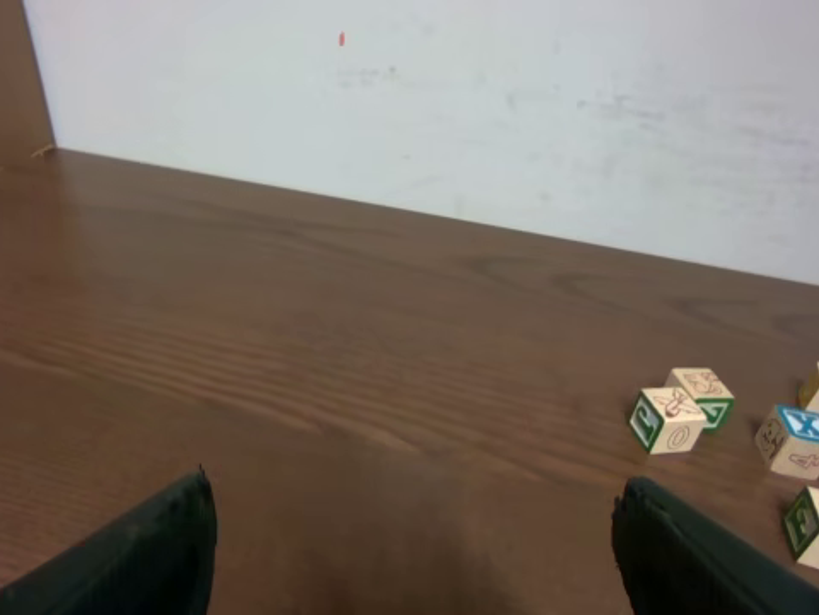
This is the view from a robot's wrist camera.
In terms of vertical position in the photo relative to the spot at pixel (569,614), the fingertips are further up.
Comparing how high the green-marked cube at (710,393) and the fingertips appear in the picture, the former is higher.
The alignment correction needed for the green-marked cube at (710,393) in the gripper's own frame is 188 millimetres to the right and 132 millimetres down.
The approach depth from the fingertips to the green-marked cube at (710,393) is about 222 millimetres.
